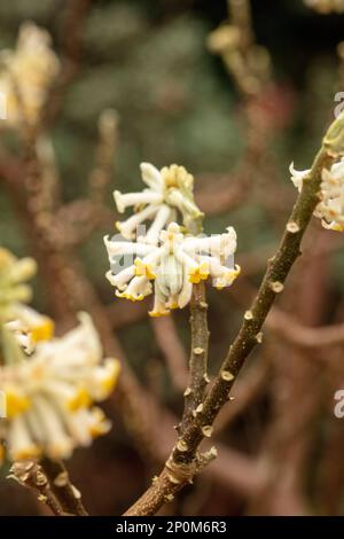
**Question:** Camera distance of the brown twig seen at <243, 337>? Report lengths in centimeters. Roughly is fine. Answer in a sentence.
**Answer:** The brown twig seen at <243, 337> has a depth from the camera of 31 cm.

